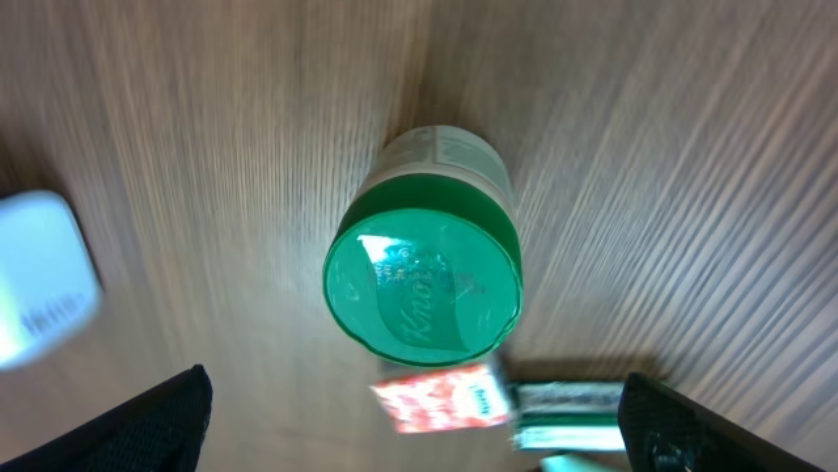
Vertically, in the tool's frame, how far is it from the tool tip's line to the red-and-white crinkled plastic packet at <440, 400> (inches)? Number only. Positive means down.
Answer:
4.9
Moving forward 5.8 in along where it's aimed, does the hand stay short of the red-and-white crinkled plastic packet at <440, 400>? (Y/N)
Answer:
N
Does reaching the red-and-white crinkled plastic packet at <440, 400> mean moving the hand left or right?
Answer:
right
